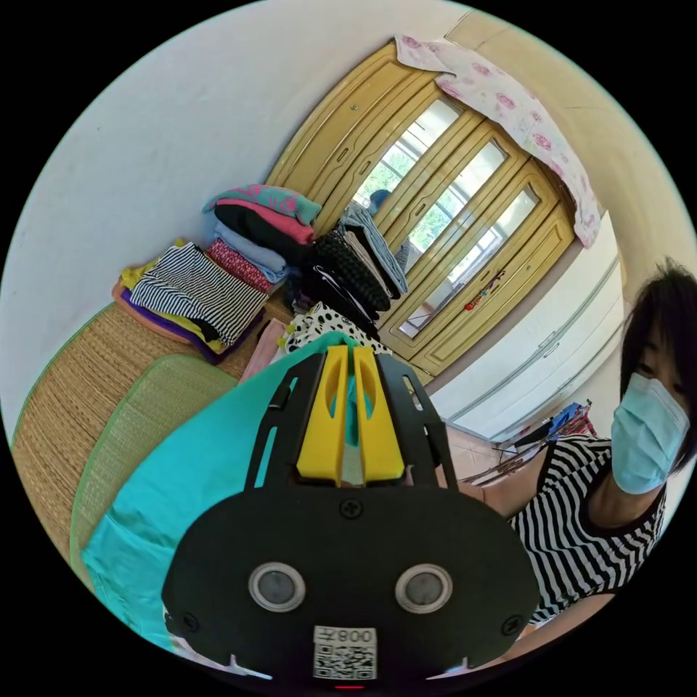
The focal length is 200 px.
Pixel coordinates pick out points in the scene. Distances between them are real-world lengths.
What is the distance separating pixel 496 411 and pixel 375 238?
2.451 metres

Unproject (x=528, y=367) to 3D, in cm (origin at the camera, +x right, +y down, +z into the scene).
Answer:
(186.5, 11.1, 166.6)

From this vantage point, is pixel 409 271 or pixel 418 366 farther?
pixel 418 366

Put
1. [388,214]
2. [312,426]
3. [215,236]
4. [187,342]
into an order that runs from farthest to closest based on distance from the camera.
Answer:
[388,214] → [215,236] → [187,342] → [312,426]

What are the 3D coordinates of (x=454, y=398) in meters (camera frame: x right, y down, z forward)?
(1.088, 0.450, 1.986)

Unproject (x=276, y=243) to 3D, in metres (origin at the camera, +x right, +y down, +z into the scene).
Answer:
(-0.364, -0.544, 0.858)

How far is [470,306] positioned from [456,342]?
36.0 cm

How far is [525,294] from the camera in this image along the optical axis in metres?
1.326

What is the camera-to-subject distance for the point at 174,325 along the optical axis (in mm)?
569

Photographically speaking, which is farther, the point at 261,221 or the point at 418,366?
the point at 418,366

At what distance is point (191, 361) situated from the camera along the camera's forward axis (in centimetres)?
61.4

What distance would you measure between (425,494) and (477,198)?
1.602 metres

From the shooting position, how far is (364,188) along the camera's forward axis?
97.7 centimetres

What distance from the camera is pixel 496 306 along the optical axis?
1436 millimetres

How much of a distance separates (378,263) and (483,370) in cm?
148.3

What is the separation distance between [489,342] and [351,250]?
4.837 ft

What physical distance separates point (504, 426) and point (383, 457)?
3.360 meters

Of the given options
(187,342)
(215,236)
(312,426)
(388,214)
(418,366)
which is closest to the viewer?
(312,426)

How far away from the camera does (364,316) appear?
1.075 metres

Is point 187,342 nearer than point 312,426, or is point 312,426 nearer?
point 312,426

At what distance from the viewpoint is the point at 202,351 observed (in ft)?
2.032

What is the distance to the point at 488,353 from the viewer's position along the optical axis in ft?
5.288

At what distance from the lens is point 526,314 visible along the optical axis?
1.358 m
